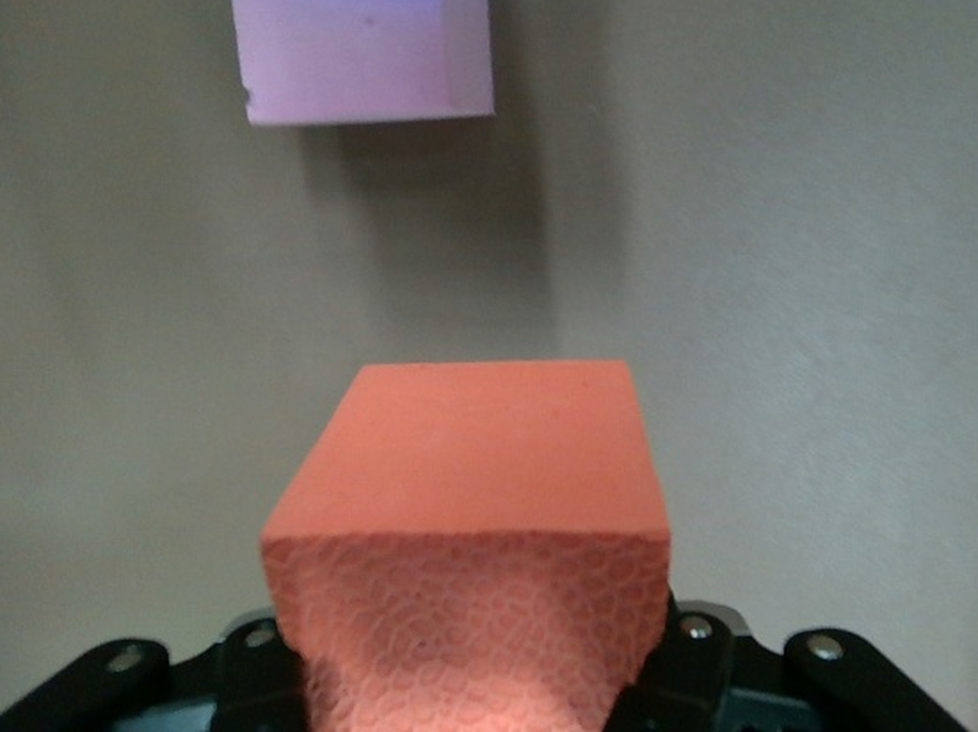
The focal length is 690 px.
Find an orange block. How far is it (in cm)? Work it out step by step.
Location: (464, 544)
Opposite edges: (262, 546), (667, 546)
Span in pixels = 667 - 262 = 405 px
Actual span ~ 5.7 cm
Distance from the camera = focal length * actual span / span in pixels = 690 * 5.7 / 405 = 9.7 cm
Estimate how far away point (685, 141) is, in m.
0.235
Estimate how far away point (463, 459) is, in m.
0.114
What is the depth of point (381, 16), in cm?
18.2
